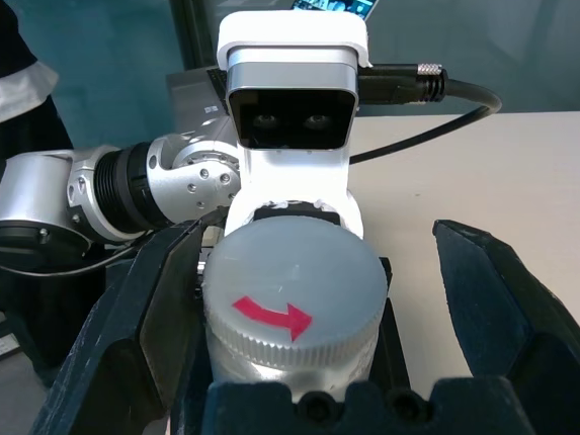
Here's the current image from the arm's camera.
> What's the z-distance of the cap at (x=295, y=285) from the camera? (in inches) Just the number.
4.2
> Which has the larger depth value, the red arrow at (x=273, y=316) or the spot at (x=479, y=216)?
spot at (x=479, y=216)
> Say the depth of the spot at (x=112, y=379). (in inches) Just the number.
2.9
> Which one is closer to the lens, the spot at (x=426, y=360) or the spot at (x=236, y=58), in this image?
spot at (x=236, y=58)
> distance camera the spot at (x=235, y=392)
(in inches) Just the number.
2.5
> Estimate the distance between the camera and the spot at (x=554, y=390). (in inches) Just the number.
3.0
